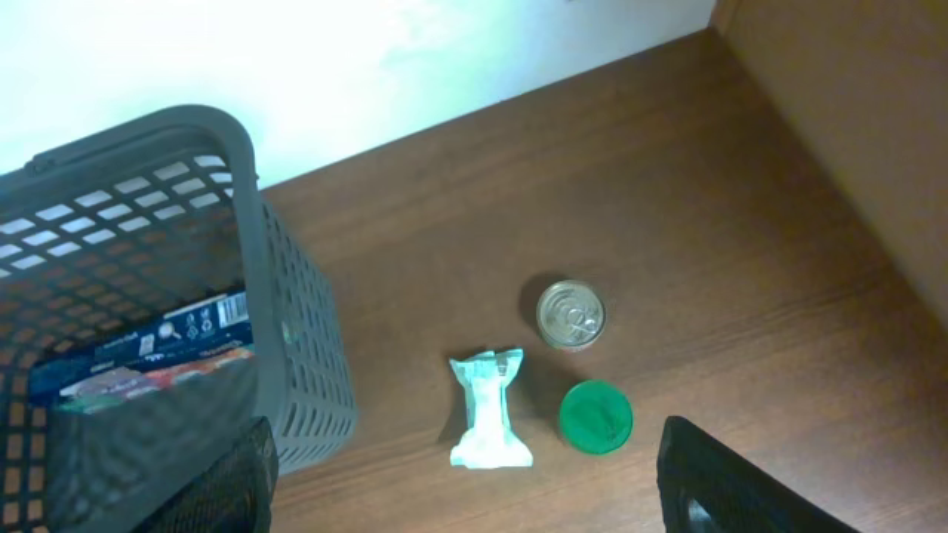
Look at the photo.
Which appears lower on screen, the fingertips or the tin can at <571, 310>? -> The fingertips are lower in the frame.
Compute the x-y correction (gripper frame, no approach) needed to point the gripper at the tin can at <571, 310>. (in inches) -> Go 4.3 in right and 7.6 in down.
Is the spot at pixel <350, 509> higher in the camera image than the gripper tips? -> No.
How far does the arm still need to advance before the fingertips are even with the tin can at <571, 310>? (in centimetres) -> 39.0 cm ahead.
